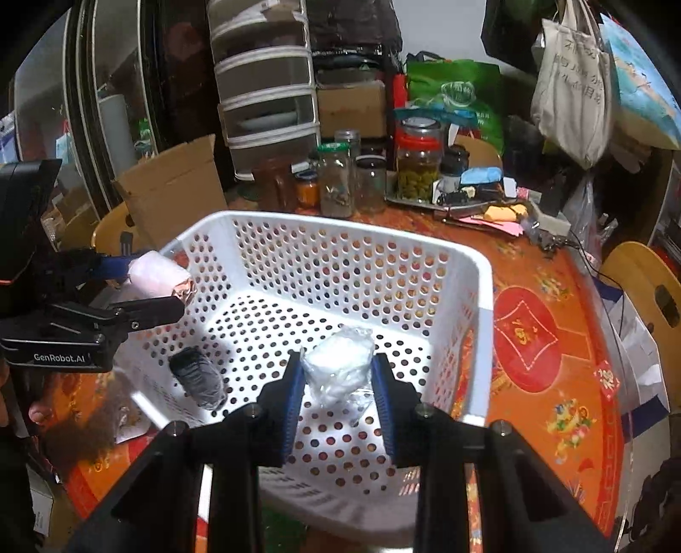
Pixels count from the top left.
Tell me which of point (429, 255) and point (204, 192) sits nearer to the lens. point (429, 255)
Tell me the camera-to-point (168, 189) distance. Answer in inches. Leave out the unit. 16.6
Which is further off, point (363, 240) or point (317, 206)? point (317, 206)
